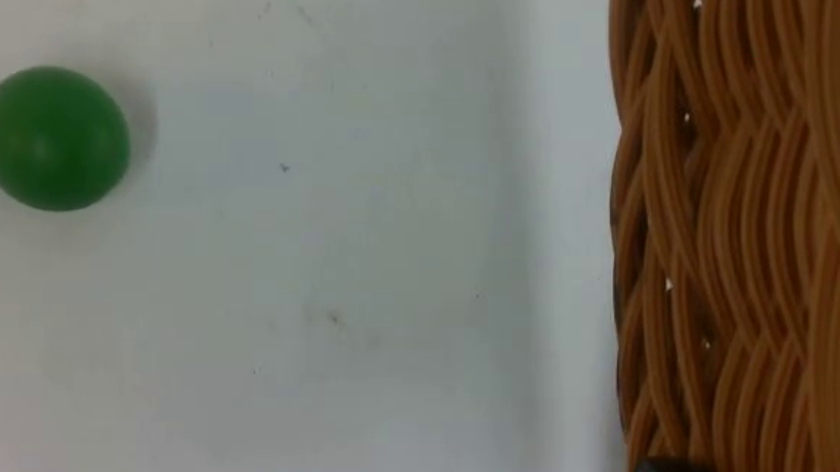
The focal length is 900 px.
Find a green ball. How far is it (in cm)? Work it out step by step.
Location: (53, 138)
Edges: (3, 189), (103, 89)
Size in the image = √((103 − 3)² + (189 − 89)²) = 141 px
True size ≈ 4.2 cm
Depth = focal length × true size ÷ size in the image = 900 × 4.2 ÷ 141 = 26.8 cm
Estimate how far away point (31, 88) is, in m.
0.264
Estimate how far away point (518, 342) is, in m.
0.368
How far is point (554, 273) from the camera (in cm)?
37.8
